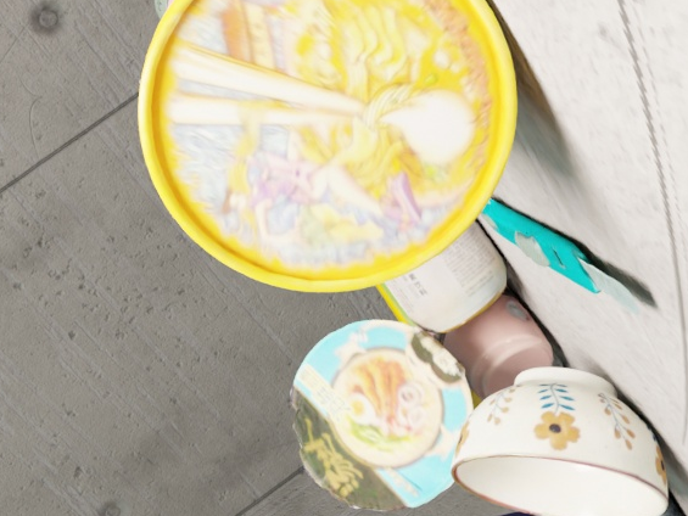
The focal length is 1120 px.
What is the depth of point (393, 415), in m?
0.653
